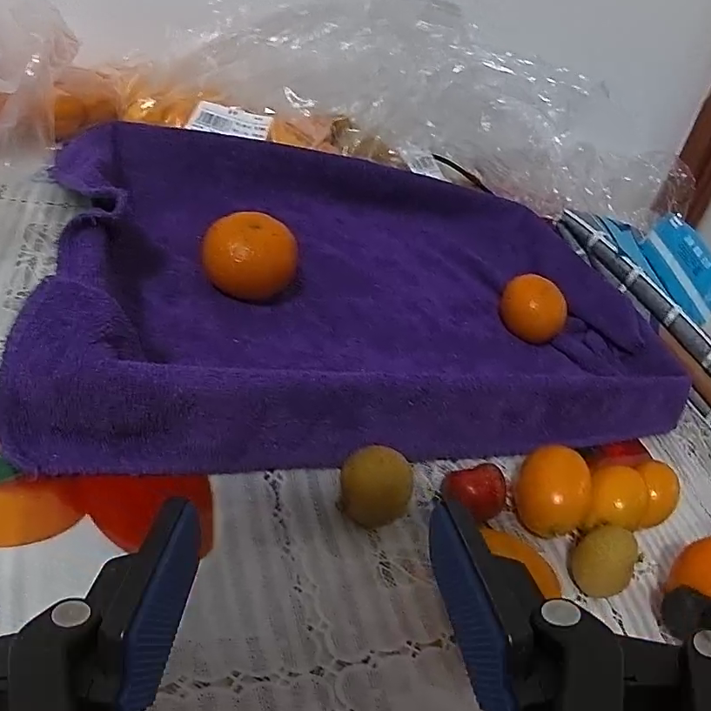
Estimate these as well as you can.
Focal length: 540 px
Query: Looking at this photo, is the large orange near (248, 250) or the purple cloth near (128, 368) farther from where the picture was taken?
Result: large orange
Query: Before the grasp: does the large orange near (248, 250) fit within a 20 mm grip aperture? Yes or no?
Result: No.
Query: width of the small yellow-green fruit near (374, 482) in millimeters? Just the number.
Result: 23
